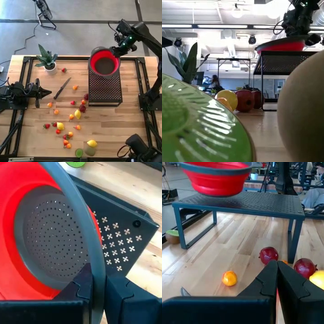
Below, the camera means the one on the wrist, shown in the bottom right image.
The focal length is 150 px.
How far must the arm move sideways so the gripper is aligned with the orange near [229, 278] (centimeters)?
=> 8.3 centimeters left to line up with the orange near [229, 278].
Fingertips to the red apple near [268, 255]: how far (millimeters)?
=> Roughly 255 millimeters.
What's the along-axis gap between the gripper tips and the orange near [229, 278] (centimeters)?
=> Around 16.5 centimeters to go.
